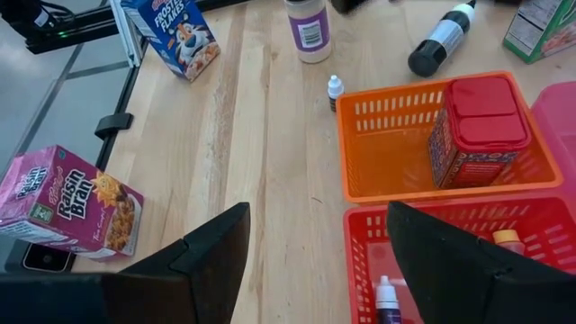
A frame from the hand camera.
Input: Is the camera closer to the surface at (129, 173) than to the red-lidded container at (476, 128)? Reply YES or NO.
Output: NO
